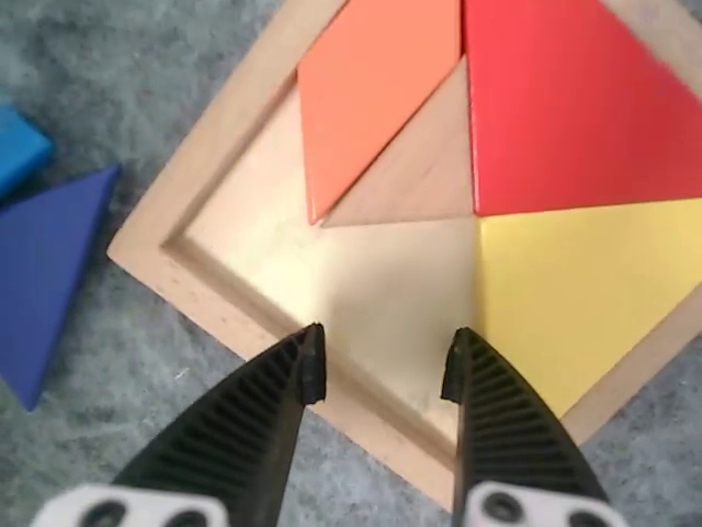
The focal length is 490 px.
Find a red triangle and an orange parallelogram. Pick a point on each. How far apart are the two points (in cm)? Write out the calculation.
Red triangle: at (570, 100), depth ≈ 11.5 cm
Orange parallelogram: at (380, 89), depth ≈ 11.5 cm
Difference in the image plane ≈ 4.4 cm
Depth difference = 11.5 - 11.5 = 0.0 cm
Total distance = sqrt(difference in the image plane^2 + depth difference^2) = sqrt(4.4^2 + 0.0^2) = 4.4 cm
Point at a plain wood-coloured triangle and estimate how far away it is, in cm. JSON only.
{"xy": [423, 175], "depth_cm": 11.9}
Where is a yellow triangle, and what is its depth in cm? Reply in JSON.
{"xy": [581, 286], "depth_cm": 12.2}
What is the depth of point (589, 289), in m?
0.122
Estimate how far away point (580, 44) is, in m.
0.113
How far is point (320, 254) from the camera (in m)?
0.126
